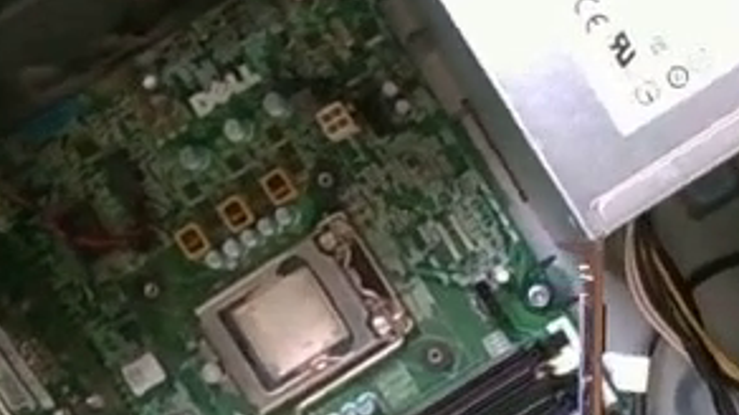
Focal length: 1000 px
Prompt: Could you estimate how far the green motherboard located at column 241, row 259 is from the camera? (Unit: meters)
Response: 0.362 meters.

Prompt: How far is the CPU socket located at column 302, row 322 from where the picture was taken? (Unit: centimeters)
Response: 36.1 centimeters.

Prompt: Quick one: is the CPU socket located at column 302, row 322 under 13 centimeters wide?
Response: Yes.

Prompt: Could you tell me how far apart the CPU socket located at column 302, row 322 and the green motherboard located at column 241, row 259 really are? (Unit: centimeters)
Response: 3.2 centimeters.

